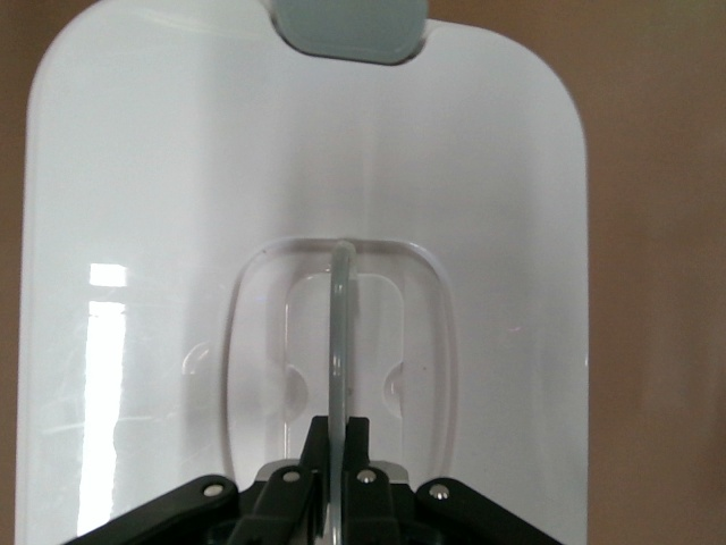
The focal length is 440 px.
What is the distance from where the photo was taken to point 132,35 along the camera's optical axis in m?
0.181

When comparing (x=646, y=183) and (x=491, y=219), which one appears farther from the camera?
(x=646, y=183)

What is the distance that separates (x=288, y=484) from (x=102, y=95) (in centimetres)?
16.9

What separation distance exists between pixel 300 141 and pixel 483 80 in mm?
95

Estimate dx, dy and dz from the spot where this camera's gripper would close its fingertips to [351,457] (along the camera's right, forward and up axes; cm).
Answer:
(0.6, -3.4, 0.9)

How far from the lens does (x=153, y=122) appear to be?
18.8 cm

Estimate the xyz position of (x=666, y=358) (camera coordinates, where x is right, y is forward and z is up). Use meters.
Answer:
(0.299, 0.434, -0.080)

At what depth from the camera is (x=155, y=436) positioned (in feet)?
0.611

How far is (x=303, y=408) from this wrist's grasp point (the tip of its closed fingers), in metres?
0.040

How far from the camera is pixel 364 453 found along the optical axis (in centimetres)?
13.3

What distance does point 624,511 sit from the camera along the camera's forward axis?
424 millimetres

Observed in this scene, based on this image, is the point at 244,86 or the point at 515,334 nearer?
the point at 244,86

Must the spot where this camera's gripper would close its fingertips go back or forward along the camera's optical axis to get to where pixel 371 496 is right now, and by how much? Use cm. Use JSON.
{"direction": "back", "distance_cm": 5.8}

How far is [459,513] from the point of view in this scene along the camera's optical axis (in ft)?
0.330

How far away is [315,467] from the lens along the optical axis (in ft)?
0.416

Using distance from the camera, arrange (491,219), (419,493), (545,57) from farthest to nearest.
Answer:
(545,57) → (491,219) → (419,493)

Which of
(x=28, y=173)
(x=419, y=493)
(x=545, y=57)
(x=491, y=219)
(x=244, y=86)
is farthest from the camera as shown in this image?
(x=545, y=57)

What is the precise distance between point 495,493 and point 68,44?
27.2 centimetres

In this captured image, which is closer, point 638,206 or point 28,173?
point 28,173

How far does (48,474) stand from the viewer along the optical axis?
0.558 feet

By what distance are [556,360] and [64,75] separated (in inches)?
9.97

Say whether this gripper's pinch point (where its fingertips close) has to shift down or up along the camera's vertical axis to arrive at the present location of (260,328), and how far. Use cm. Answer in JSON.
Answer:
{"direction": "up", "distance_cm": 3.9}

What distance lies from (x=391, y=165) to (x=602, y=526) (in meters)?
0.417

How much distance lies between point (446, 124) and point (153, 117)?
13.4 centimetres

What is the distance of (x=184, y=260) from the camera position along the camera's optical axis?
19.4 centimetres

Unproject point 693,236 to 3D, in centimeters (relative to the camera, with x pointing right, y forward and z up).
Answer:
(33.2, 44.2, 4.1)

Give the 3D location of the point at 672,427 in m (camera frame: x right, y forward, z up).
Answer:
(0.306, 0.436, -0.150)
